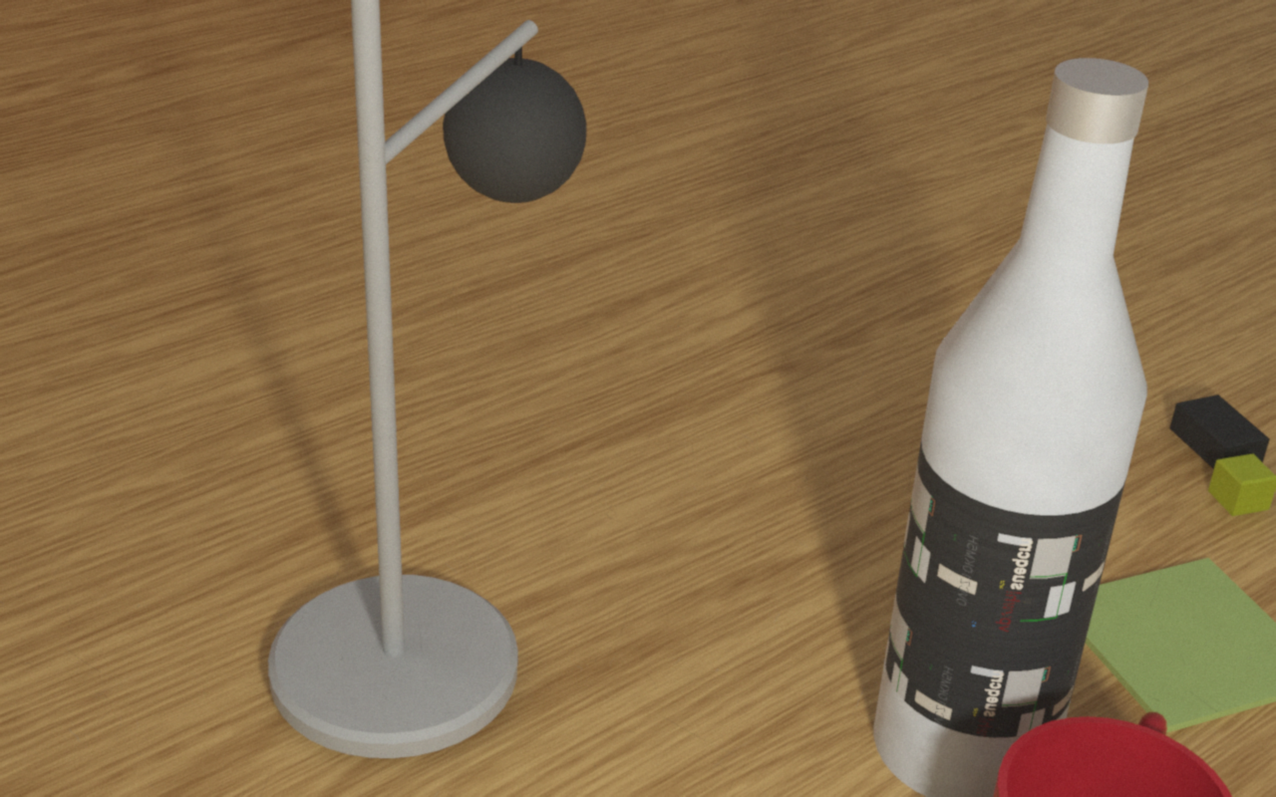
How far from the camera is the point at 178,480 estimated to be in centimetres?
86.1

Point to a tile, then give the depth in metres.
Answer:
(1185, 643), 0.788 metres

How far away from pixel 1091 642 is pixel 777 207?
0.432 meters

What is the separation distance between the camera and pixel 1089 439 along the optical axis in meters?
0.604

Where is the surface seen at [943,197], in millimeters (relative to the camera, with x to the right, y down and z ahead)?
(202, -133, 1153)

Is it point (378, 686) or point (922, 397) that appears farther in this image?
point (922, 397)

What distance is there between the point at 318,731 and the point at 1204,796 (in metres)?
0.343

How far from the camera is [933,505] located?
2.116ft

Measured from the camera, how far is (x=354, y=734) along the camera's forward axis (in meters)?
0.705

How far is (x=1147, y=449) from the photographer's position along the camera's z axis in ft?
3.021

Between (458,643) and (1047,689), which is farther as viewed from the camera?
(458,643)

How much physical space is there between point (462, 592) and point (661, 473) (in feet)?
0.481

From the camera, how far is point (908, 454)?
90.7 cm

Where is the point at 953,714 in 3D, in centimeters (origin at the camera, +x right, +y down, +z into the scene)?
(12.3, 12.3, 68.0)

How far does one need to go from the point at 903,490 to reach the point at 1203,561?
0.148 meters

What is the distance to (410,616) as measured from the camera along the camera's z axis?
76.4 cm

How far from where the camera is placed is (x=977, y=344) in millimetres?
611

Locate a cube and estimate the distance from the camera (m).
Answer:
(1242,484), 0.863 m

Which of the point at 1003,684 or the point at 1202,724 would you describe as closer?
the point at 1003,684
